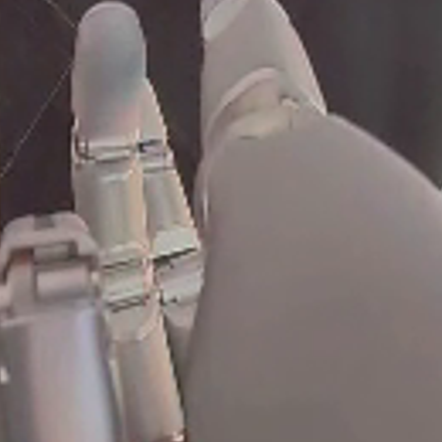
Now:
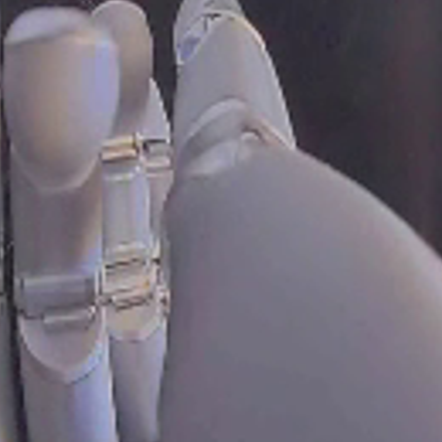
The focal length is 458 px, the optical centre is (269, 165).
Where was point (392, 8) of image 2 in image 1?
out of view
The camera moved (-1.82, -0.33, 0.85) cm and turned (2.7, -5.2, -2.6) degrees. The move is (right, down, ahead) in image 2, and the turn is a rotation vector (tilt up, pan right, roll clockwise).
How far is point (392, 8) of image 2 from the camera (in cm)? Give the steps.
In image 1: out of view, so can't triangulate
Depth by eye ≈ 106.6 cm
